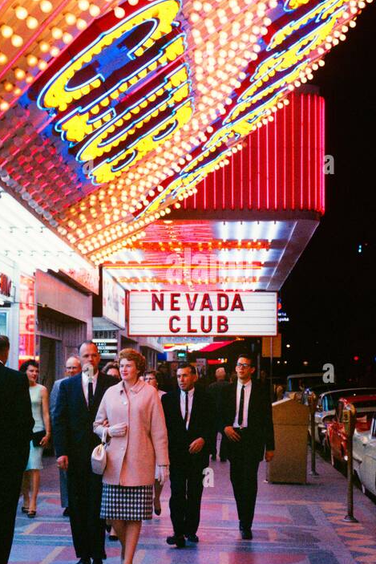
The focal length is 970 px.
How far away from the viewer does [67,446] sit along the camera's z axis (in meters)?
9.03

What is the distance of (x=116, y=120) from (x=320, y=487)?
7334 mm

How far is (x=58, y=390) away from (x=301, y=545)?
125 inches

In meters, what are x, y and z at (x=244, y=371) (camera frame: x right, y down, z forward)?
(0.66, 1.05, 11.31)

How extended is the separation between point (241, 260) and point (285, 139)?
5.43m

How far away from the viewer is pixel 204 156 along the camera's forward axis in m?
16.6

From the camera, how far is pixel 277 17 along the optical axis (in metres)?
11.8

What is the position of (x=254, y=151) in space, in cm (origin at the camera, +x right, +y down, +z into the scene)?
(140, -274, 2051)

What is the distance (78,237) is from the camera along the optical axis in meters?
17.6

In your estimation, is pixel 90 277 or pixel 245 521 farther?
pixel 90 277

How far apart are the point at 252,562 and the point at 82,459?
191cm

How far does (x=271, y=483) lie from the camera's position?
16700 millimetres

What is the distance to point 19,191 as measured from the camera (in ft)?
41.6

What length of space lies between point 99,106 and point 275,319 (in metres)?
13.5

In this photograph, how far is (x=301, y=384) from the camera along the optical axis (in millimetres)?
41678

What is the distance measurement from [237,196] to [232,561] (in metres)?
11.5

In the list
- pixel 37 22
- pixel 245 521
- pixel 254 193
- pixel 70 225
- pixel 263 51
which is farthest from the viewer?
pixel 254 193

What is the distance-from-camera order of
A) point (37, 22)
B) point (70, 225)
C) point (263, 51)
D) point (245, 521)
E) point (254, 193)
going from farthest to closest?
point (254, 193) → point (70, 225) → point (263, 51) → point (245, 521) → point (37, 22)

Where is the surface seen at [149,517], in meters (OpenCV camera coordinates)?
(-0.32, 1.99, 8.16)

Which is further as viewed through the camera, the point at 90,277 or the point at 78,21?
the point at 90,277

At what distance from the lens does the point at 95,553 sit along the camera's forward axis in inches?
336

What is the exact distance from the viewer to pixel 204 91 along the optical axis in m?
13.2

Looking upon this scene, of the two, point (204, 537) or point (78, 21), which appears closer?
point (78, 21)
